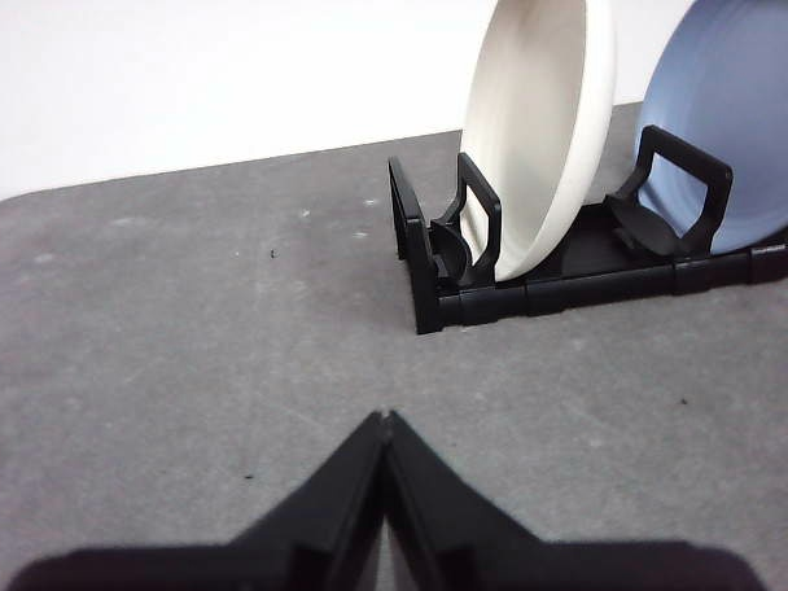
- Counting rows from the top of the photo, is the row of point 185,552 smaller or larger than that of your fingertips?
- Larger.
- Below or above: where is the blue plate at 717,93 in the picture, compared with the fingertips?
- Above.
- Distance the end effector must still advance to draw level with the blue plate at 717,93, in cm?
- 34.2 centimetres.
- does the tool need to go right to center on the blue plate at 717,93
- Yep.
